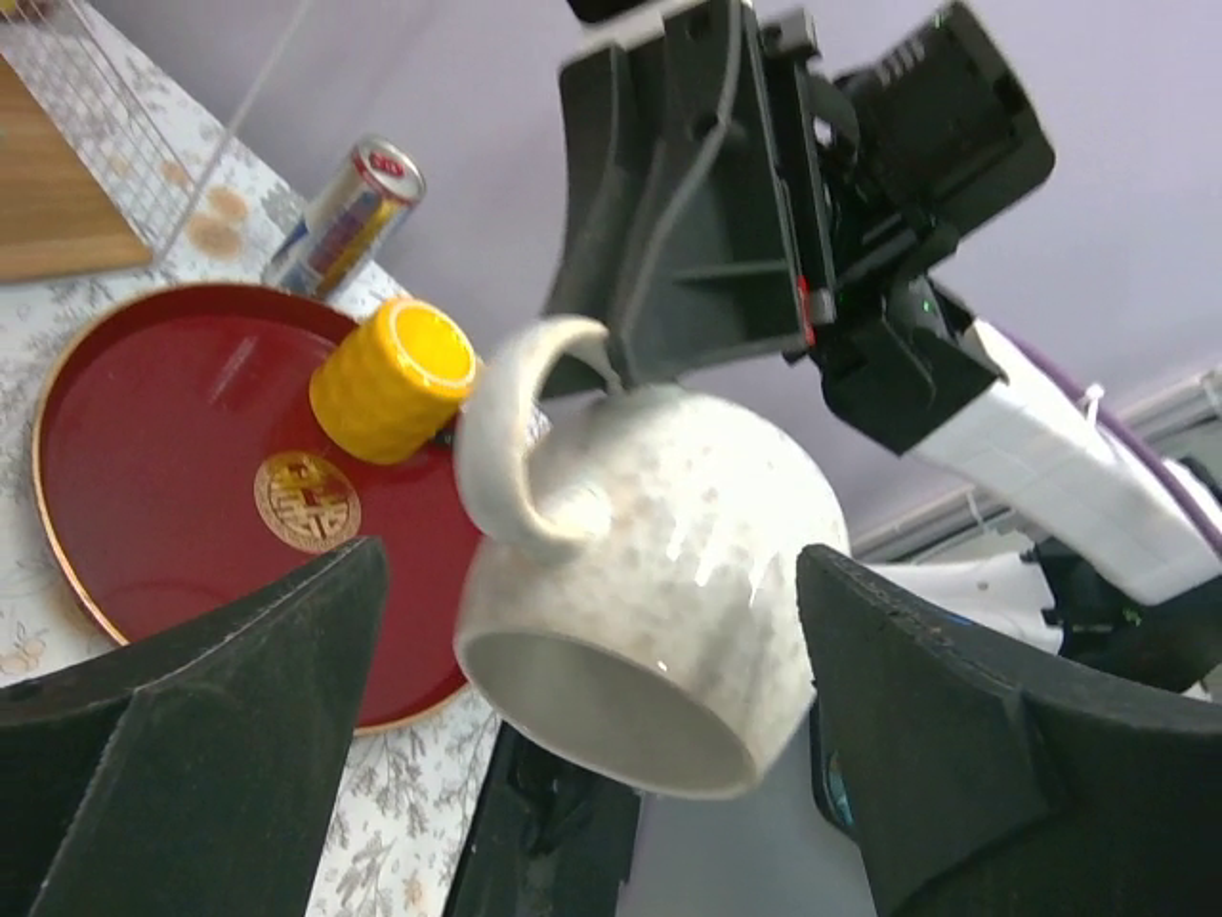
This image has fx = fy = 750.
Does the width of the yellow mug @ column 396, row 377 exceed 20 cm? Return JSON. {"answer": false}
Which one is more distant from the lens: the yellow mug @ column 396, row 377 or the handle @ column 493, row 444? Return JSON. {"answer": "yellow mug"}
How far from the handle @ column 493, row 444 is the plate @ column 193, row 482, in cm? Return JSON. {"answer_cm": 34.7}
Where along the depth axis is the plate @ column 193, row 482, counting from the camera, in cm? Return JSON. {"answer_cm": 41.9}
